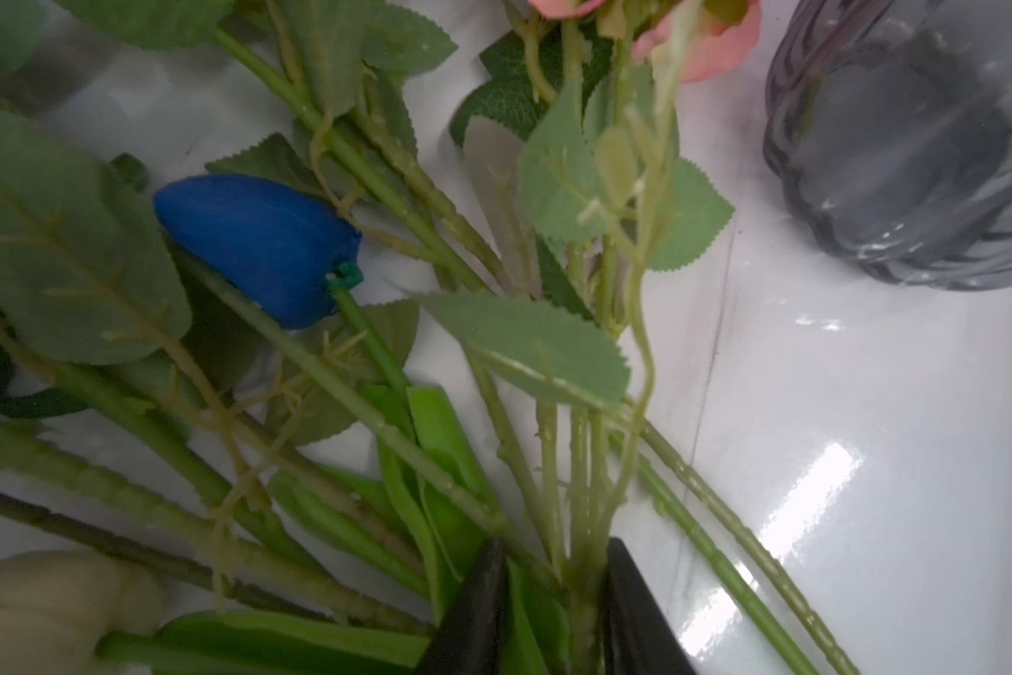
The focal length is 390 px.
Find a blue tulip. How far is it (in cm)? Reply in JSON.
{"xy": [262, 246], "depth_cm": 9.0}
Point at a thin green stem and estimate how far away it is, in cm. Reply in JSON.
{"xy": [582, 545], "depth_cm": 8.8}
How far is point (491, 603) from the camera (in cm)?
7.5
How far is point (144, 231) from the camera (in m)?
0.083
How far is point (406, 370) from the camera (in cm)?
11.7
